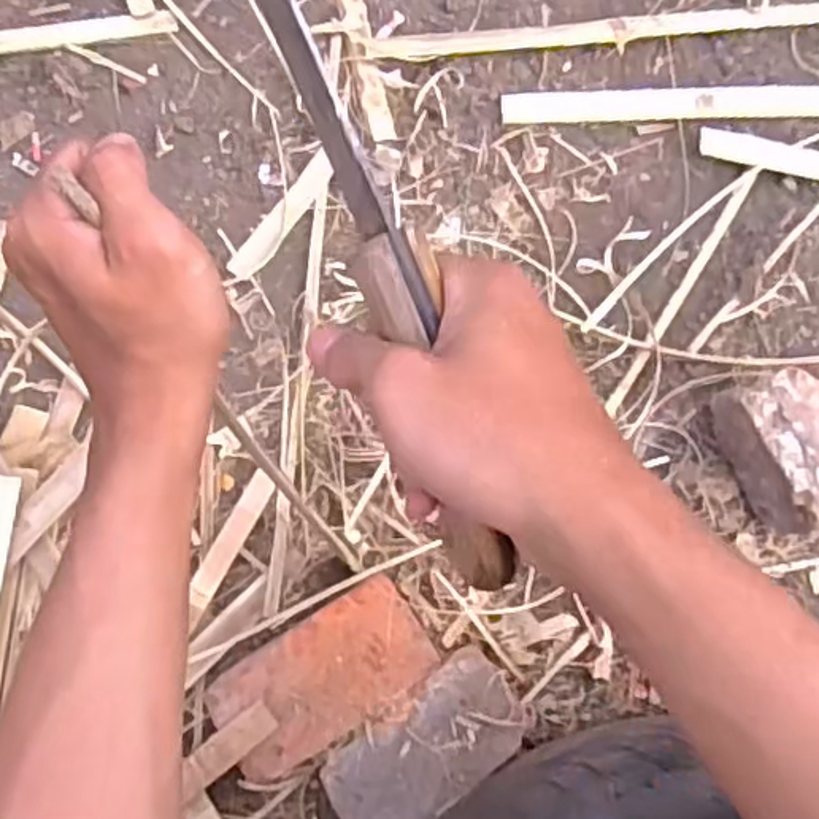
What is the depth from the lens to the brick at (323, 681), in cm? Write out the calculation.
Edges: (216, 736), (411, 609)
True span across the view ≈ 18.2 cm
Span in pixels = √((411 - 216)² + (736 - 609)²) = 233 px
Focal length ≈ 920 px
Distance = focal length · true span / span in pixels = 920 · 18.2 / 233 = 71.9 cm
